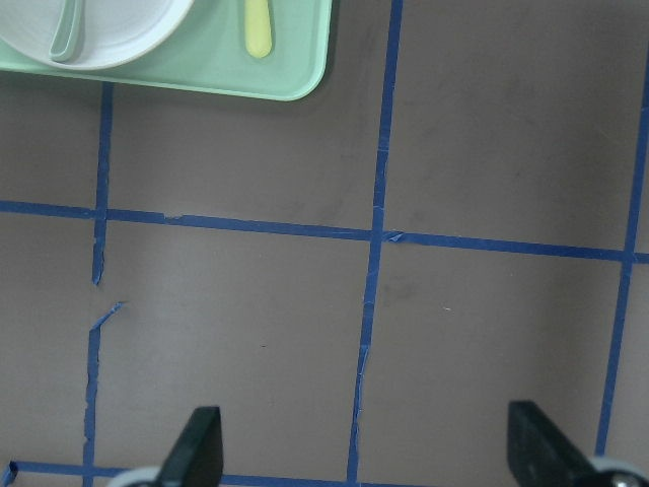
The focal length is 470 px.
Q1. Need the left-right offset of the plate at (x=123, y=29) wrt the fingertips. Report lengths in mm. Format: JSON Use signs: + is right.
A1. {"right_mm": -187}

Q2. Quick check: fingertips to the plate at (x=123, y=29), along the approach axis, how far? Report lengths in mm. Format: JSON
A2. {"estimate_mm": 260}

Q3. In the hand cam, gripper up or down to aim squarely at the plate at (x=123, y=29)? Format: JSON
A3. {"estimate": "up"}

